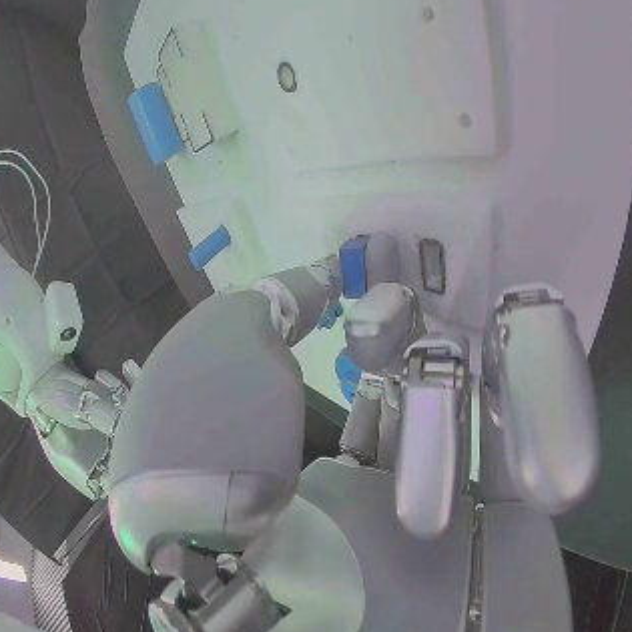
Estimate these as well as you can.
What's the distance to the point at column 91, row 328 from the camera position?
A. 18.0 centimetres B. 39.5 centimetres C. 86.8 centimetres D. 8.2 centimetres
C. 86.8 centimetres
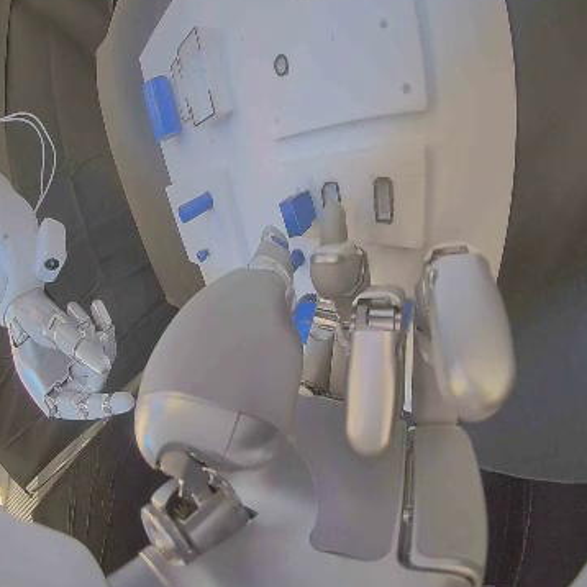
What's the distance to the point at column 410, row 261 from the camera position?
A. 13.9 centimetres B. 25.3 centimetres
A. 13.9 centimetres
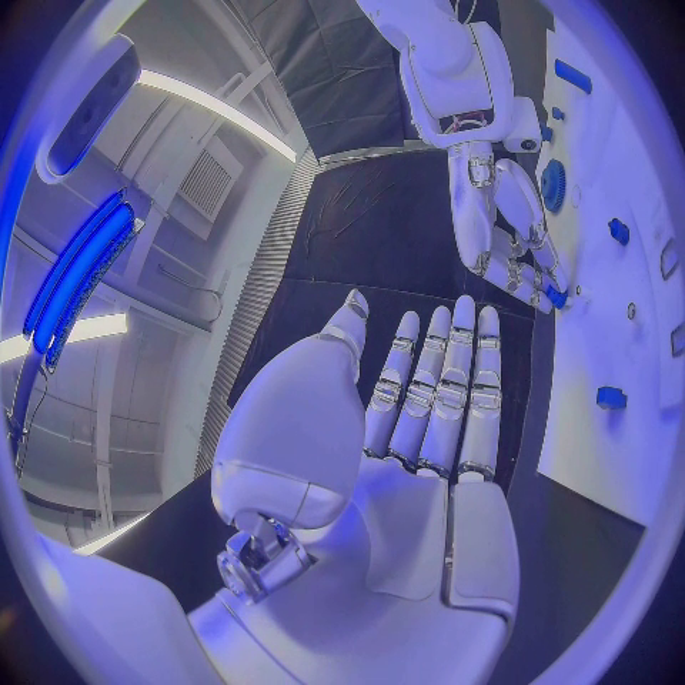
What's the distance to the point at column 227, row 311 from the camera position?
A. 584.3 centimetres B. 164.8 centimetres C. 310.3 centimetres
B. 164.8 centimetres
